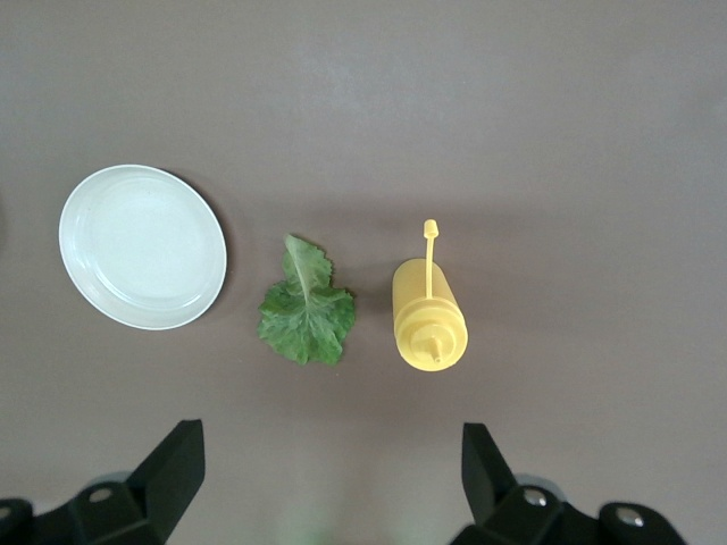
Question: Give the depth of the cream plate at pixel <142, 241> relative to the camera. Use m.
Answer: Around 0.528 meters.

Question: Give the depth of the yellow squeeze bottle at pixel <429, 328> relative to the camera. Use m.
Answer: Around 0.369 meters.

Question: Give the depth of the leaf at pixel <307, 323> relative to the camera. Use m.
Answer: Around 0.537 meters.

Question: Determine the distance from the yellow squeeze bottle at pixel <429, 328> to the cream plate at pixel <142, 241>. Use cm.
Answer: Roughly 37.1 centimeters.

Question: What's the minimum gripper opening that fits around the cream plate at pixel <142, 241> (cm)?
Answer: Approximately 19.9 centimeters.

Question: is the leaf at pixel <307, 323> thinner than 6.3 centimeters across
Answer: no

